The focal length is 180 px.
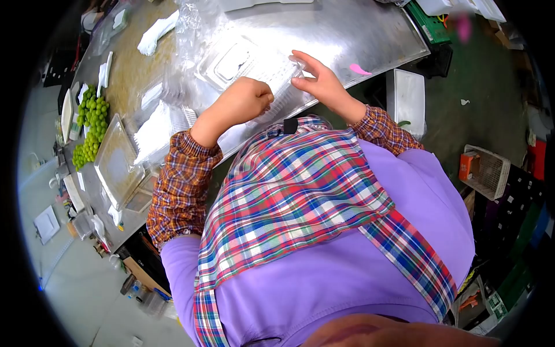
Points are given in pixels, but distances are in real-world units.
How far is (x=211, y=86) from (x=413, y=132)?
41.80 inches

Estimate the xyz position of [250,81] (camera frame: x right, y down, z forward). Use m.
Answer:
(-0.058, -0.148, 0.244)

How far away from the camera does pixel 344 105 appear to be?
29.2 centimetres

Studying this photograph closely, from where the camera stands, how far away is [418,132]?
2.781ft

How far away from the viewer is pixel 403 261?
119 mm

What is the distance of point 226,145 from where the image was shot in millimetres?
481

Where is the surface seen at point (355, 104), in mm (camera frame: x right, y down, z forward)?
(125, -131, 292)

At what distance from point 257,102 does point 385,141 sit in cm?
24.3

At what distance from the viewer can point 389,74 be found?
82.2 centimetres

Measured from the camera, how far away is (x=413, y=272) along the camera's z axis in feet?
0.36

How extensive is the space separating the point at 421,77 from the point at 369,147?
3.439ft

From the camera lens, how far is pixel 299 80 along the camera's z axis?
290 mm

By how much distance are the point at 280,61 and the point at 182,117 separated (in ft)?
0.92

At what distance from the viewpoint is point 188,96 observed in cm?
42.8

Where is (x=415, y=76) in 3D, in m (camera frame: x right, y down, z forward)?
(0.776, -0.600, 0.739)

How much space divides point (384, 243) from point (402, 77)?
1088 mm

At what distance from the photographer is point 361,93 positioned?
3.449 feet
